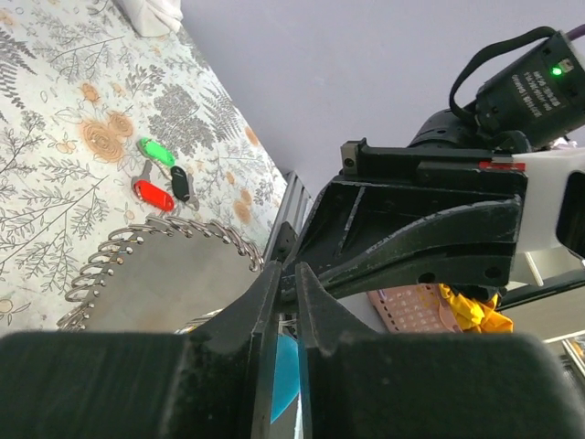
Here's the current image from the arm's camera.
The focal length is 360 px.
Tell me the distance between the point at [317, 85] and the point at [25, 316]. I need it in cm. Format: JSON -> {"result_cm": 62.4}
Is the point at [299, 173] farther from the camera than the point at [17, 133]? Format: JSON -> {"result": true}
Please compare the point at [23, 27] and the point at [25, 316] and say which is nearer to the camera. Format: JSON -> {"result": "point at [25, 316]"}
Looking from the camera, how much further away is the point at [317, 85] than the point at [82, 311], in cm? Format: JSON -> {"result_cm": 49.9}
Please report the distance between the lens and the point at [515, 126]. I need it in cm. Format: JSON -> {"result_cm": 21.3}
